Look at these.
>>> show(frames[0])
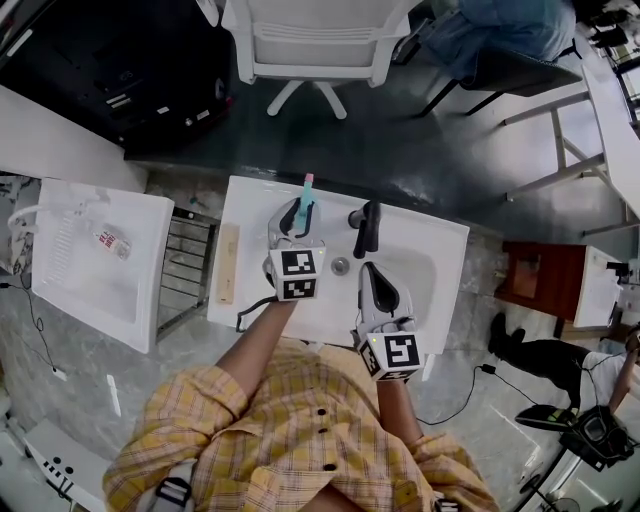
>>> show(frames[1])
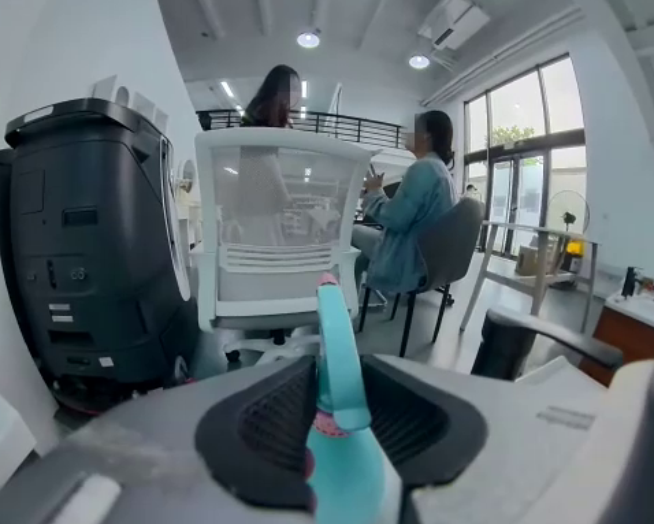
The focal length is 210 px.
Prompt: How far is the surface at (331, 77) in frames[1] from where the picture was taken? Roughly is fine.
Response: 4.4 meters

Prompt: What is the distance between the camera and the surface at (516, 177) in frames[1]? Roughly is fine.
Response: 3.1 meters

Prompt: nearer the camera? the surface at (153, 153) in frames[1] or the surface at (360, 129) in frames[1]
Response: The surface at (153, 153) in frames[1]

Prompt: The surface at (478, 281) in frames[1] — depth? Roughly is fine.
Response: 1.1 meters

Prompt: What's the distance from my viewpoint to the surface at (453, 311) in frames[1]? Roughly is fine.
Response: 1.5 meters

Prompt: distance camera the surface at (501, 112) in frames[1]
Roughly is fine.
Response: 3.1 meters

